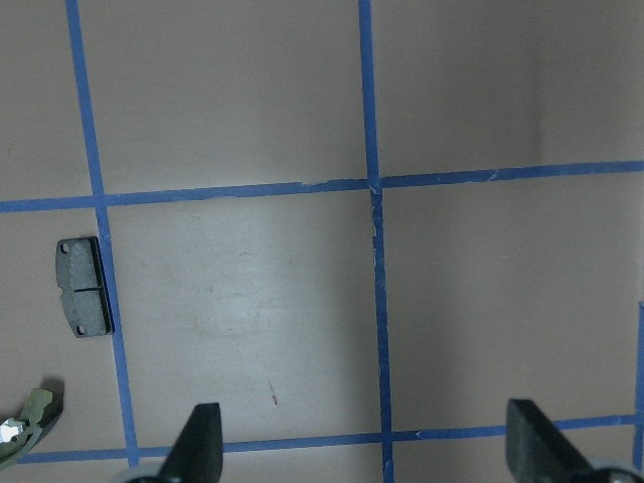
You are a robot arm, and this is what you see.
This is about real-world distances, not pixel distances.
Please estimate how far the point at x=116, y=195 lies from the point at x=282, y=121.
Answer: Approximately 6.2 inches.
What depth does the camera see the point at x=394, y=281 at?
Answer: I'd say 16.5 inches.
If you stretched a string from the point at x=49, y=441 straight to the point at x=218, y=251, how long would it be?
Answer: roughly 9.7 inches
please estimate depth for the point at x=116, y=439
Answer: It's roughly 17.3 inches from the lens.
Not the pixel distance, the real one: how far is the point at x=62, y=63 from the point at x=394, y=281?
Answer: roughly 13.3 inches
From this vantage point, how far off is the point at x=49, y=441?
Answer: I'd say 17.3 inches.
